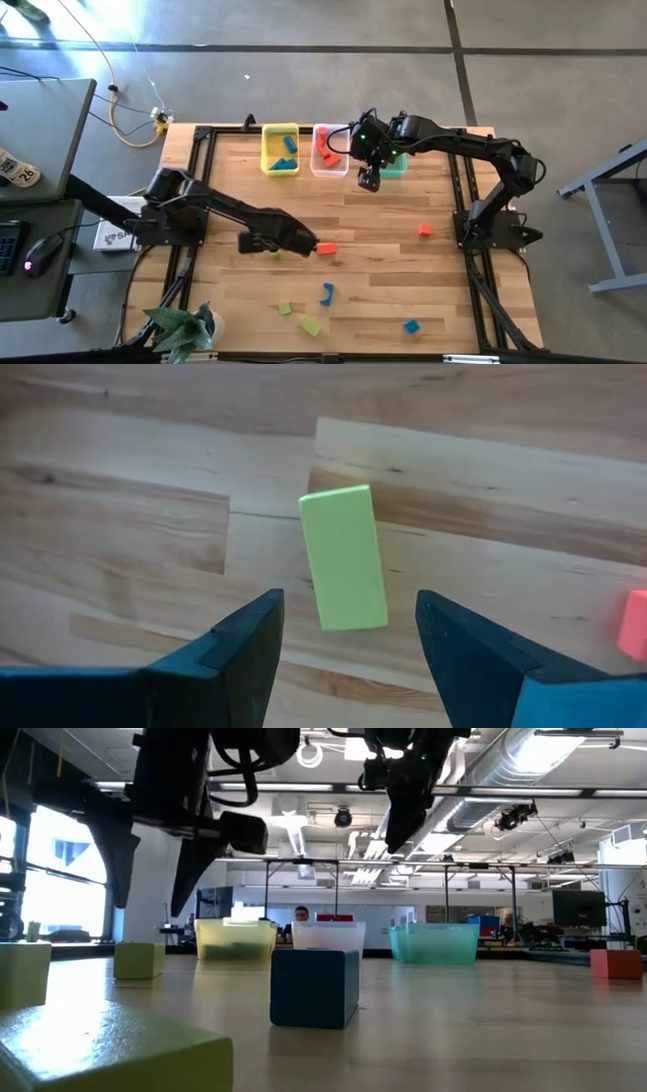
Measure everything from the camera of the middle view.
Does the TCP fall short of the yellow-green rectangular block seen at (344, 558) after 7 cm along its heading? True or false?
False.
